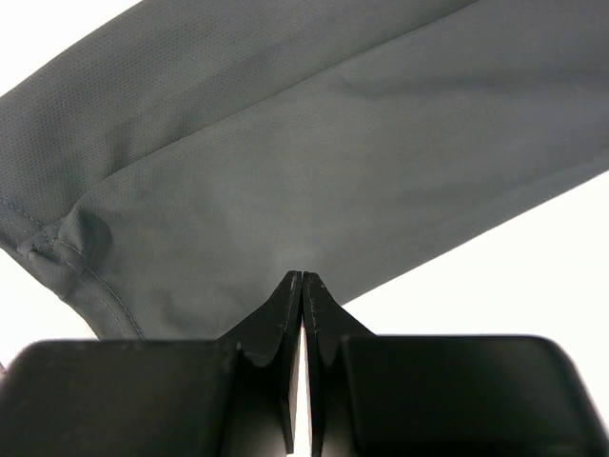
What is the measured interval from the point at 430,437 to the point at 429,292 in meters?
0.216

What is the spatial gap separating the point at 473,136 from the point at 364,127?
55mm

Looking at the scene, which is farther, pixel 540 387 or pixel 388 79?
pixel 388 79

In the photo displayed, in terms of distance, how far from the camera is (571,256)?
0.236m

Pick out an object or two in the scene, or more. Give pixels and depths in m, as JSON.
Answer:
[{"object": "strip", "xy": [333, 163], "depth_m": 0.185}]

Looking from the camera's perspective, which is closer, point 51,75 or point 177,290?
point 51,75

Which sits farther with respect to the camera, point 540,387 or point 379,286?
point 379,286

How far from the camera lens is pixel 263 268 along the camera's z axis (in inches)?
8.06

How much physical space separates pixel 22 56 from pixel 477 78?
19.2 centimetres

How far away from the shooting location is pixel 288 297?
11.1cm

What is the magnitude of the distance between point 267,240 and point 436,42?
0.399ft

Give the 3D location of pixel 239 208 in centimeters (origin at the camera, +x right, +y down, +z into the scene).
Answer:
(-3.1, -0.9, 18.7)

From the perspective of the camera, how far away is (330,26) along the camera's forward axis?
0.519 ft

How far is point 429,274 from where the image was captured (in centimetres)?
22.4

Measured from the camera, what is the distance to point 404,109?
6.99 inches

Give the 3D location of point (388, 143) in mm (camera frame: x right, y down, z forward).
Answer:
(43, -41, 184)

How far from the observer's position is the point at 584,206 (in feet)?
0.724

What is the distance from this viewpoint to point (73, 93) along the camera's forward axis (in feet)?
0.506
